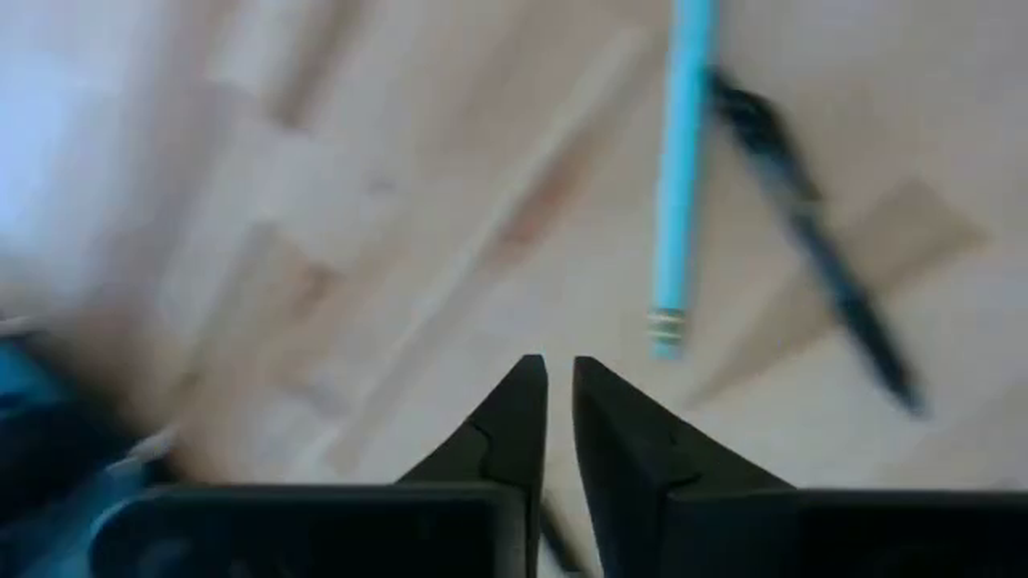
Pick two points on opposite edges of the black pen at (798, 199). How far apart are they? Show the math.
True span ~ 13.9 cm
Opposite edges: (725, 76), (923, 409)
Apparent span = sqrt((923 - 725)**2 + (409 - 76)**2) = 387 px
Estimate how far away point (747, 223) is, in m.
0.181
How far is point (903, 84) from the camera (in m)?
0.157
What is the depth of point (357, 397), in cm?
25.2
